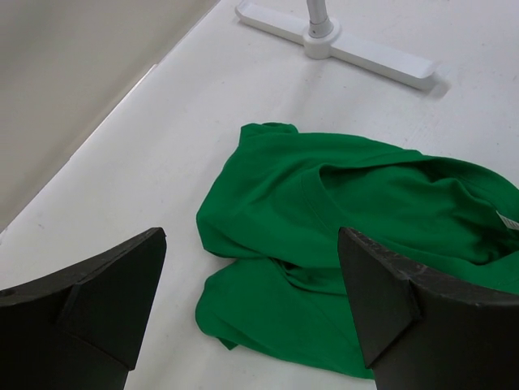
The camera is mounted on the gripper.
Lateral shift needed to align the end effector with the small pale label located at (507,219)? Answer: right by 0.221 metres
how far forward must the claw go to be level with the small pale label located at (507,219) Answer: around 0.077 metres
